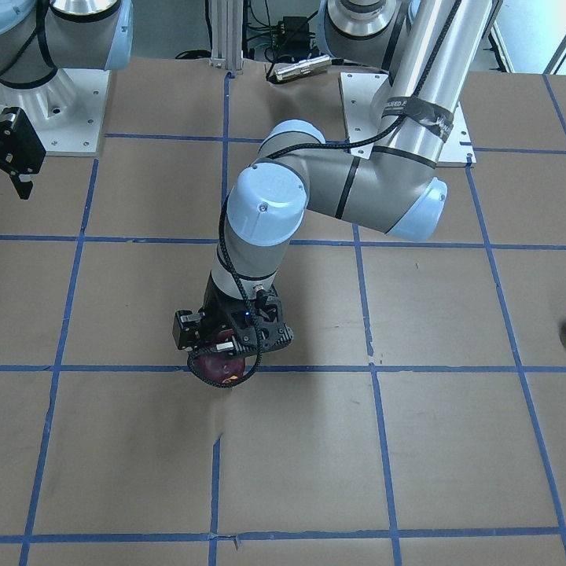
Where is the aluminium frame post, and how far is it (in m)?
(227, 16), 1.090 m
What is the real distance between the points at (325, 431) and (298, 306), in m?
0.207
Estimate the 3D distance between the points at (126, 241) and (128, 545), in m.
0.489
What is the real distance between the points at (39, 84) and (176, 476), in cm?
73.2
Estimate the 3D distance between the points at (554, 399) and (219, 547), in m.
0.555
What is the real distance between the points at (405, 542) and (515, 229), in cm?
59.7
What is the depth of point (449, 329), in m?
0.906
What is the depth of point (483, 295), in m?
0.941
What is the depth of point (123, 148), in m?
1.065
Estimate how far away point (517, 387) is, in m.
0.861
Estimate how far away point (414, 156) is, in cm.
59.6
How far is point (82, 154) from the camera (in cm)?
104.9
